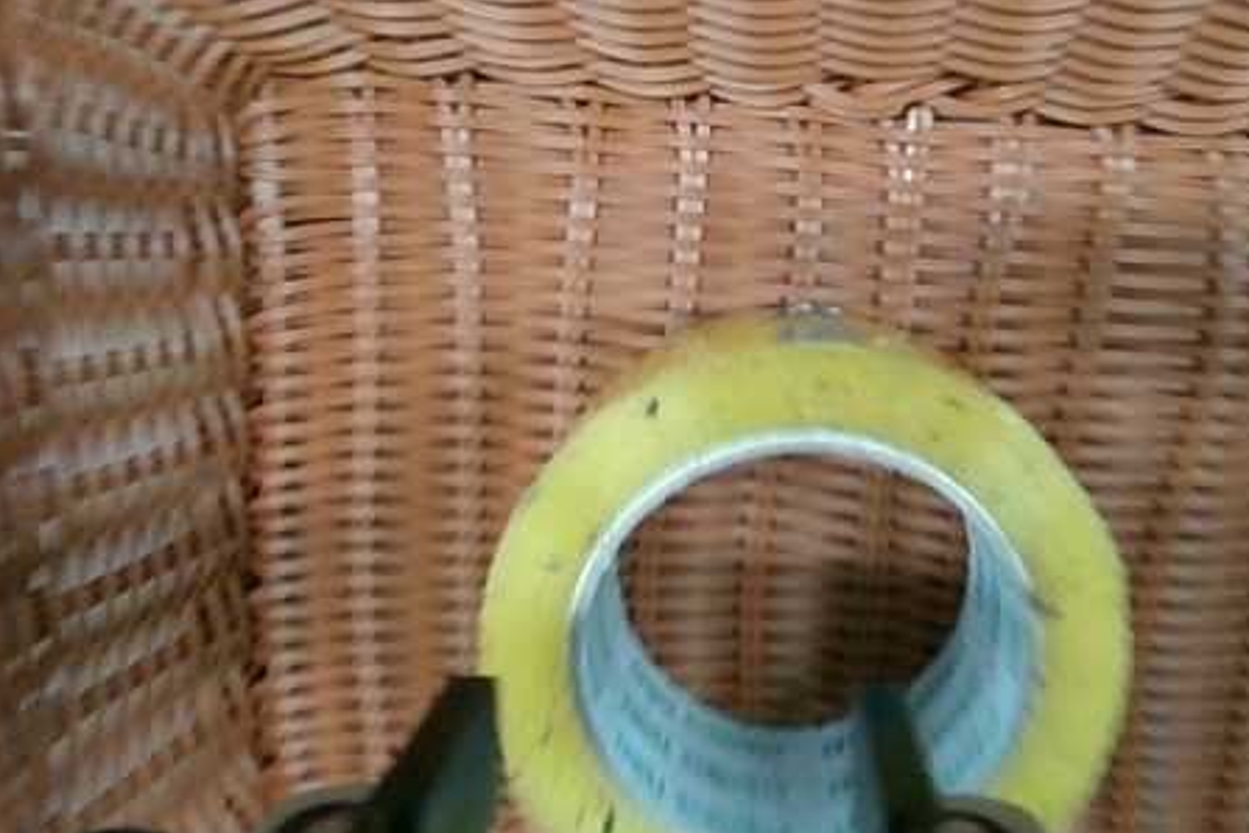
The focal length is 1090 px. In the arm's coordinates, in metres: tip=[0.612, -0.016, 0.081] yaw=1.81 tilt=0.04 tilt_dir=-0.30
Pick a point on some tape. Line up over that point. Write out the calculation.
Tape: pixel (806, 624)
Spot straight below the gripper: (701, 603)
Gap right in the picture: about 0.023 m
Gap up in the picture: about -0.006 m
Picture right, in the arm's axes = (cos(yaw), sin(yaw)) = (cos(1.81), sin(1.81)) = (-0.237, 0.972)
Picture up, in the arm's axes = (-sin(yaw), cos(yaw)) = (-0.972, -0.237)
Move = gap right * picture right + gap up * picture up = 0.023 * (-0.237, 0.972) + (-0.006) * (-0.972, -0.237) = (0.000, 0.024) m
Target = tip + move = (0.612, -0.016) + (0.000, 0.024) = (0.612, 0.008) m
Distance to move = sqrt(0.000^2 + 0.024^2) = 0.024 m
Lined up before the move (within 0.02 m)? 0.024 >= 0.02, so no
